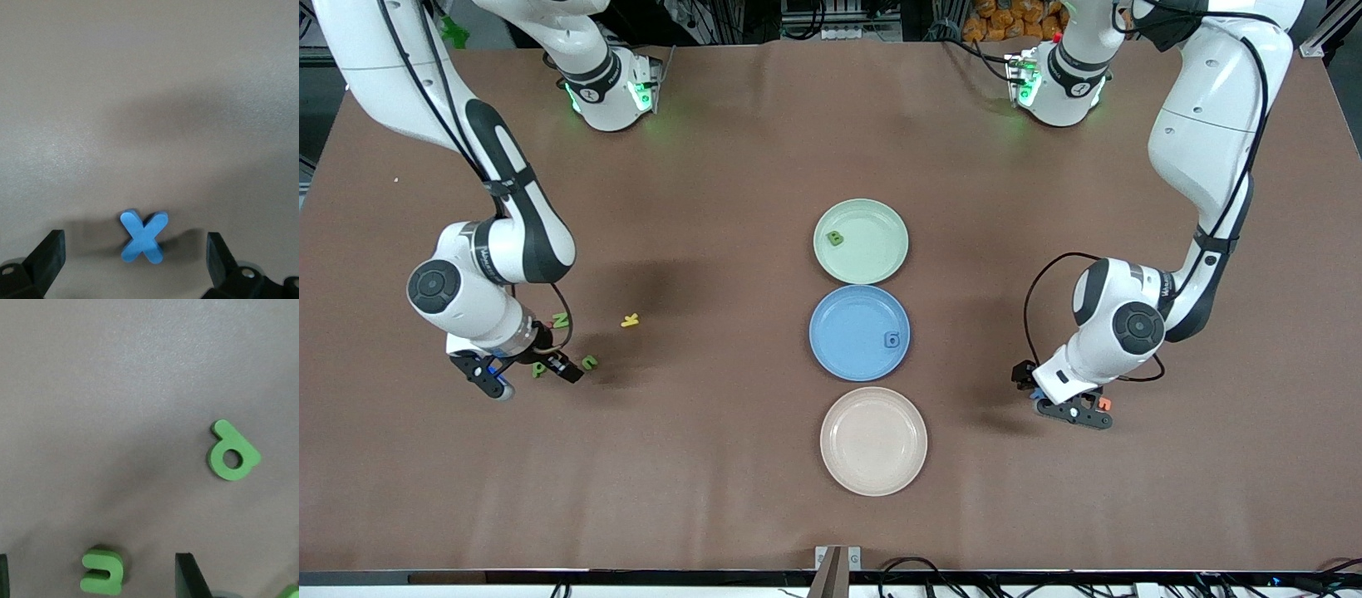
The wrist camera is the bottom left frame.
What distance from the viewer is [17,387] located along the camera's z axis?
19.7cm

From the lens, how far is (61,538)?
0.21 metres

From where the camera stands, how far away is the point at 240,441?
19.9cm

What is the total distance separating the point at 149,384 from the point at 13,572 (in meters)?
0.14

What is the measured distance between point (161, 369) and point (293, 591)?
0.481 ft

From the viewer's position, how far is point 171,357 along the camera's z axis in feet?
0.66

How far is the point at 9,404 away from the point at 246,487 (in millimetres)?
145

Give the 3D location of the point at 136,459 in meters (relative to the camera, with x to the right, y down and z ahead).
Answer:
(-0.008, 0.006, 0.205)

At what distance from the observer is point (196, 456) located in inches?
8.11

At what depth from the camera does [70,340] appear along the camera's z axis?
0.20m

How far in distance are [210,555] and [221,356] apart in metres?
0.12

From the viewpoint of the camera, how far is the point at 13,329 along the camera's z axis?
19.4 centimetres

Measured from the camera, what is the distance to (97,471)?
0.20 meters

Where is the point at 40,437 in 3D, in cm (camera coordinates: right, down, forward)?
(-6.4, -0.7, 20.1)

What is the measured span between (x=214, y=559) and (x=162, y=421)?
8.6 centimetres

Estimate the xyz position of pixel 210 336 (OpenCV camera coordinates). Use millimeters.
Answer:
(34, -63, 200)

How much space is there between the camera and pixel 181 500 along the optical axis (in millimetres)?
208

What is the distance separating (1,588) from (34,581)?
7.1 cm
